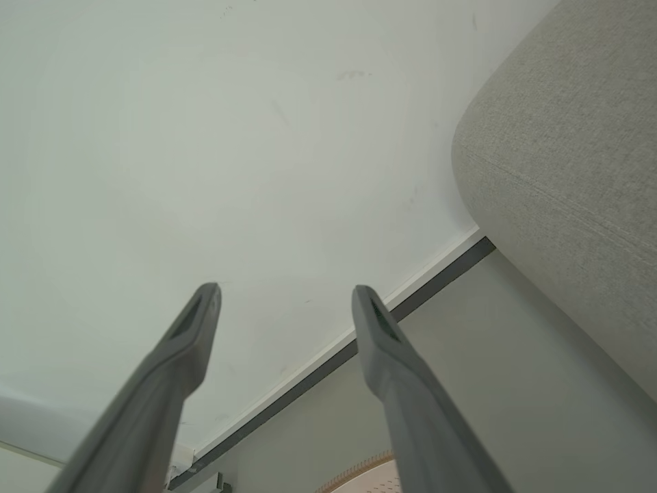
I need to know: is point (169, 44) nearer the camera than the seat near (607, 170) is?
No
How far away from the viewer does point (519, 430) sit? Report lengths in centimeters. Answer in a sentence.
Point (519, 430) sits 47 cm from the camera.
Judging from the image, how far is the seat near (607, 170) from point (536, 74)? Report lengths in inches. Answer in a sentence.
A string stretched from the seat near (607, 170) to point (536, 74) would measure 5 in.
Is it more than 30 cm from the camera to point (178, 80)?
Yes
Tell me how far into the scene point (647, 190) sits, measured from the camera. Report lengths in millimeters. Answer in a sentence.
Seen from the camera, point (647, 190) lies at a depth of 204 mm.
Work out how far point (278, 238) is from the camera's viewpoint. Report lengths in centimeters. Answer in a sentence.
Along the camera's viewing axis, point (278, 238) is 61 cm out.
